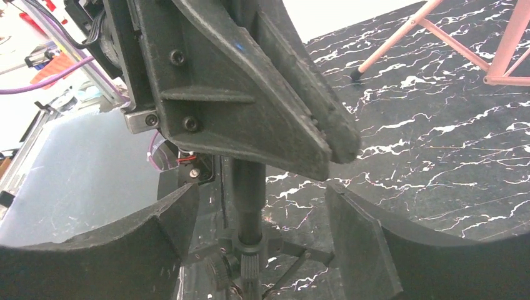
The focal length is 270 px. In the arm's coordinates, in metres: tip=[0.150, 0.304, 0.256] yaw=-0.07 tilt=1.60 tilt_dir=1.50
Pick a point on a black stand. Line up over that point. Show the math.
Black stand: pixel (250, 243)
Where the gripper would land: (262, 187)
Error right in the image ≈ -0.014 m
Error up in the image ≈ -0.019 m
Image right, in the arm's axes = (cos(yaw), sin(yaw)) = (cos(-0.07), sin(-0.07)) = (0.998, -0.070)
Image up, in the arm's axes = (-sin(yaw), cos(yaw)) = (0.070, 0.998)
Move = error right * image right + error up * image up = -0.014 * (0.998, -0.070) + (-0.019) * (0.070, 0.998) = (-0.015, -0.018) m
Goal = tip + move = (0.150, 0.304) + (-0.015, -0.018) = (0.135, 0.286) m
Distance to move = sqrt((-0.015)^2 + (-0.018)^2) = 0.023 m
Lined up before moving (within 0.02 m)? 0.023 >= 0.02, so no
